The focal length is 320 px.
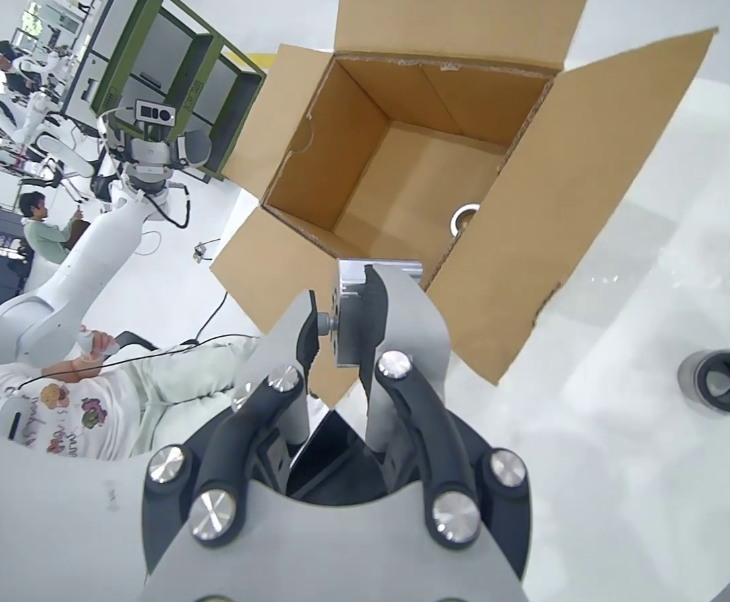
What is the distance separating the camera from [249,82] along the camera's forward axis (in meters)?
1.73

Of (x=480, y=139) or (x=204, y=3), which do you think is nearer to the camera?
(x=480, y=139)

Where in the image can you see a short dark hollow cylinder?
[723,382]

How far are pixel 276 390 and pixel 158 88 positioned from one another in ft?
7.08

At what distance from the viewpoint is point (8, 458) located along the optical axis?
27.6 centimetres

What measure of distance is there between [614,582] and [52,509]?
1.829 ft

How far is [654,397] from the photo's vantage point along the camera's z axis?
31.4 centimetres

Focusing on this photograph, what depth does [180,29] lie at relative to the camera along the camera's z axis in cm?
144.8

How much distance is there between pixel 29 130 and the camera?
6.472ft

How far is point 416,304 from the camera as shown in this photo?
10.1 cm

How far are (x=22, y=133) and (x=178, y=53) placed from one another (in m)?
1.55

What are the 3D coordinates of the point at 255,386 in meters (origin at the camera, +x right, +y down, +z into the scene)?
(-0.031, 0.023, 0.087)

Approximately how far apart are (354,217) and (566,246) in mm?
412

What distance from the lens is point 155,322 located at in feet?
7.11

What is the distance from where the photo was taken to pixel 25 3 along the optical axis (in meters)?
3.35

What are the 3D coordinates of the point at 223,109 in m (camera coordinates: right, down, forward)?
(-0.859, -1.155, 1.814)

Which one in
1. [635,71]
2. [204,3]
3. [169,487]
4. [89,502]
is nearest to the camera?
[169,487]

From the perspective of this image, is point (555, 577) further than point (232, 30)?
No
